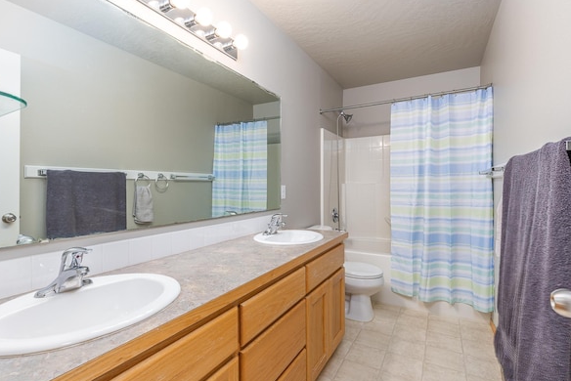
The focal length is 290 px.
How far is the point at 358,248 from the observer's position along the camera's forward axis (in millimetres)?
3533

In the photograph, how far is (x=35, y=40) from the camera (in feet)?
2.94

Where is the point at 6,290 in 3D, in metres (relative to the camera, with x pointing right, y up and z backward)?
(-0.83, -0.30, -0.82)

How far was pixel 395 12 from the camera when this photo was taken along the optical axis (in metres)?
2.05

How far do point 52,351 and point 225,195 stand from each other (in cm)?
118

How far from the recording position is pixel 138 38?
1.21 metres

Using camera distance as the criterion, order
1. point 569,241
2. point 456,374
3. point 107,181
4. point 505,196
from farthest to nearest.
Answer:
point 456,374, point 505,196, point 107,181, point 569,241

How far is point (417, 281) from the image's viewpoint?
259 centimetres

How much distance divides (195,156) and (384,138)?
261cm

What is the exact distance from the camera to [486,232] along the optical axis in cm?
232

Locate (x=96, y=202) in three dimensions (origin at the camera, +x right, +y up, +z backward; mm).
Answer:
(-721, -46, -1067)

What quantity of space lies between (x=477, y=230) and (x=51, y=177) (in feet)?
9.01

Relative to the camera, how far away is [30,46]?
2.90 ft

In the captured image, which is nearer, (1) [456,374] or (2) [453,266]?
(1) [456,374]

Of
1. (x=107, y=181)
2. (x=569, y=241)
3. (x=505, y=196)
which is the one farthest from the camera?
(x=505, y=196)

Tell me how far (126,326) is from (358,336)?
1.96 metres

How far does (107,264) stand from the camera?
3.50ft

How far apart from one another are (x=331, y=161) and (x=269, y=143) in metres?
1.26

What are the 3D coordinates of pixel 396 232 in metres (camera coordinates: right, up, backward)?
(1.00, -0.38, -2.64)

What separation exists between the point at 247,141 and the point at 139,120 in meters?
0.80

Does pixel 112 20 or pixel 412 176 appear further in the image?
pixel 412 176

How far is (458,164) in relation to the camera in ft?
8.13

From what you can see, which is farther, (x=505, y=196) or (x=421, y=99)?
(x=421, y=99)
